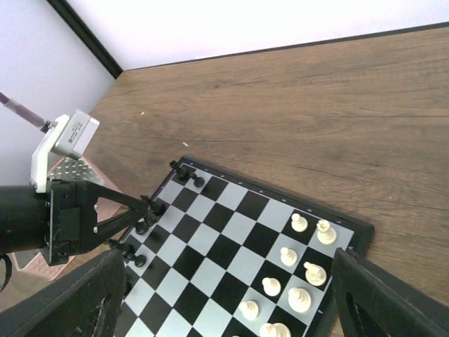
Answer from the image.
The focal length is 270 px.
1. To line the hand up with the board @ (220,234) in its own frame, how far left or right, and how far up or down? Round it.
Left 1 centimetre and down 14 centimetres.
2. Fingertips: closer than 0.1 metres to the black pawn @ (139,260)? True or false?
False.
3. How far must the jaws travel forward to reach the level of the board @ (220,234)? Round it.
About 19 centimetres.
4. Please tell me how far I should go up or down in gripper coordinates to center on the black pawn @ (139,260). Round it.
Down 18 centimetres.
